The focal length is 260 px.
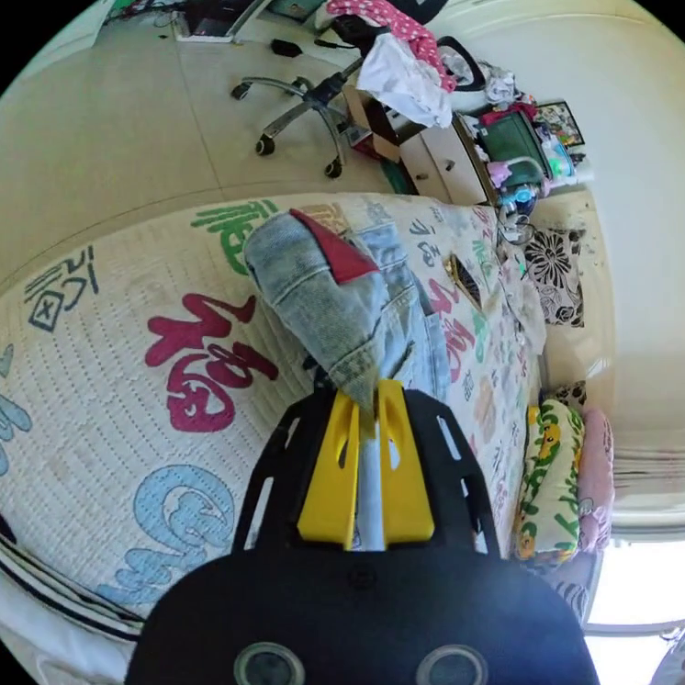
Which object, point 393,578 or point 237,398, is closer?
point 393,578

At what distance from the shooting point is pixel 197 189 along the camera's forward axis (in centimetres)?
68.3

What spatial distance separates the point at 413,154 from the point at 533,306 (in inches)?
43.43

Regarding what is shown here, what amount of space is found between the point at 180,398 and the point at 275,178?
96.1 cm

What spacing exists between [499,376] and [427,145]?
4.288 feet

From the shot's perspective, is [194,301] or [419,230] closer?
[194,301]

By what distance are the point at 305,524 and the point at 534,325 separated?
1.560 m

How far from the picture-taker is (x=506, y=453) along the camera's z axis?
800 millimetres

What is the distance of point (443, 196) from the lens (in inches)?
50.73

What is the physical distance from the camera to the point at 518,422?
3.186 ft

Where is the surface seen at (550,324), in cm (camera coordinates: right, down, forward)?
(143.7, -16.9, 143.3)

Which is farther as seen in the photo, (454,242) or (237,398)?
(454,242)

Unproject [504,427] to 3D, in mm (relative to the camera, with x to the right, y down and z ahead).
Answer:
(599, 304, 797)

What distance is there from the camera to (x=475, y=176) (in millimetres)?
1129

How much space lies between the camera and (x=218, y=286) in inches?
9.36

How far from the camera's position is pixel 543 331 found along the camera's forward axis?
1.238 m

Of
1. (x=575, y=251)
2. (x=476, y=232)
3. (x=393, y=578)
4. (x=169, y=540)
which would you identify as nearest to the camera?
(x=393, y=578)

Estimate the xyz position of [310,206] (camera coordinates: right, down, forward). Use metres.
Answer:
(-0.049, -0.199, 0.350)

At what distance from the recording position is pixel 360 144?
3.818 ft

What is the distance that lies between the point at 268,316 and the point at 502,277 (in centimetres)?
110.8

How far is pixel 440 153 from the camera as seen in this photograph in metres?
1.169

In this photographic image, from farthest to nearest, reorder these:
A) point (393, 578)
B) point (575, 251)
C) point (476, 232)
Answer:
point (575, 251)
point (476, 232)
point (393, 578)

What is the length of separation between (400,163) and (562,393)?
1.969 metres
